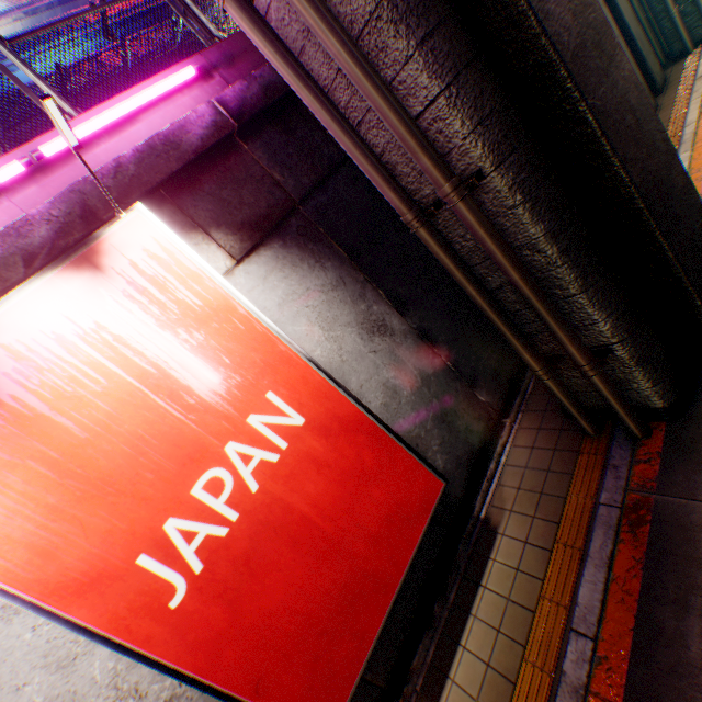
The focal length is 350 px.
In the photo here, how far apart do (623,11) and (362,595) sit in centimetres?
1558

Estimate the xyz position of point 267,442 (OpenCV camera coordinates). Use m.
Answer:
(-0.79, 0.86, 3.29)

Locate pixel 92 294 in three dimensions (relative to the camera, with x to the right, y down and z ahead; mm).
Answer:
(-2048, -448, 2783)

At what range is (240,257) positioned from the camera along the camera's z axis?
4.09 meters

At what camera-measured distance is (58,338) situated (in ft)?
8.64

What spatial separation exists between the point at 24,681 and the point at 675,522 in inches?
234

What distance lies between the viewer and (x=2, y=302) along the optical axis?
2.53 m

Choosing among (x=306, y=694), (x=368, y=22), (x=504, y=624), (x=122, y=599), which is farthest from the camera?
(x=504, y=624)

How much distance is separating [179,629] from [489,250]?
421 cm

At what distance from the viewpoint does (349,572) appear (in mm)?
3506

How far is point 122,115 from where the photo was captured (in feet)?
13.2

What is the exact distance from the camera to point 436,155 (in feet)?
10.1

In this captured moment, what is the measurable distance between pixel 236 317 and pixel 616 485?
4.73m

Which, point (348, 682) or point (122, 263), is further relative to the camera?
point (348, 682)

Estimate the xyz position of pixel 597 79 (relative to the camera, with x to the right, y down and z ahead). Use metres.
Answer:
(2.34, -2.58, 3.34)

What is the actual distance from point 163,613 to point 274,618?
0.92 m

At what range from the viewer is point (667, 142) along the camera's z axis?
13.5 ft

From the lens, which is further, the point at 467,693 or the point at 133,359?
the point at 467,693

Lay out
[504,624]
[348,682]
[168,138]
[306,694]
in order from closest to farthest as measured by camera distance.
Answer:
1. [306,694]
2. [348,682]
3. [168,138]
4. [504,624]

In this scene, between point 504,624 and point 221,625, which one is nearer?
point 221,625

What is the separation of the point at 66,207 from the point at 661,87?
51.3ft

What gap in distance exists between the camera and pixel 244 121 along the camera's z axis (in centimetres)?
419

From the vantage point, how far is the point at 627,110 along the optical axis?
11.9ft
